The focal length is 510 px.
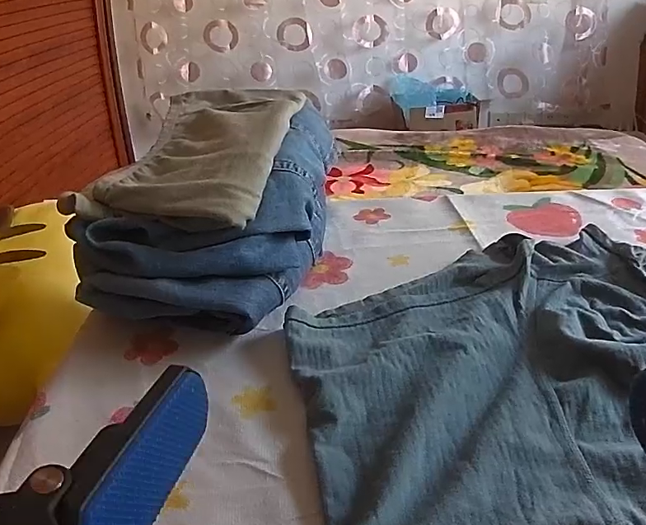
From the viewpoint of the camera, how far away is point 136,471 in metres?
0.084

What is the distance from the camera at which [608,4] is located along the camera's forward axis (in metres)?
1.792

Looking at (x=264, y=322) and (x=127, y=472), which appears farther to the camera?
(x=264, y=322)

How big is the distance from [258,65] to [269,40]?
0.118 m

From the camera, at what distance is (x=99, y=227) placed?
338 millimetres

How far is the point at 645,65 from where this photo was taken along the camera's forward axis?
185.3 centimetres

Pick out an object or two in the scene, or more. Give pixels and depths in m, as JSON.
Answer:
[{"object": "bed", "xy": [265, 471], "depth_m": 0.262}, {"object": "yellow plush toy", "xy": [2, 306], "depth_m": 0.510}, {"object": "olive garment", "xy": [208, 166], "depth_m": 0.355}]

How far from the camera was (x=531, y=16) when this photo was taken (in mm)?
1863

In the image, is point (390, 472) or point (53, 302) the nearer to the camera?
point (390, 472)

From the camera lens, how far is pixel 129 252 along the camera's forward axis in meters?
0.330

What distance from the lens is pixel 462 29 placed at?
194.8cm

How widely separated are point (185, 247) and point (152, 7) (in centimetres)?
206.9

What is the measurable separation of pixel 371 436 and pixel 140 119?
2.284 m

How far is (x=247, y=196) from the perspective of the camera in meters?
0.338

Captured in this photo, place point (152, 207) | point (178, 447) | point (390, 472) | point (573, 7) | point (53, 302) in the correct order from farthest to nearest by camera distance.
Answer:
point (573, 7) → point (53, 302) → point (152, 207) → point (390, 472) → point (178, 447)

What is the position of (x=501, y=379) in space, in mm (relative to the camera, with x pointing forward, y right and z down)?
(296, 108, 73)

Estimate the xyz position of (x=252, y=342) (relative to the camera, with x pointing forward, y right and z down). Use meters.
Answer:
(0.358, -0.051, 0.056)

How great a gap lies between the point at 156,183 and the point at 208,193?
51mm
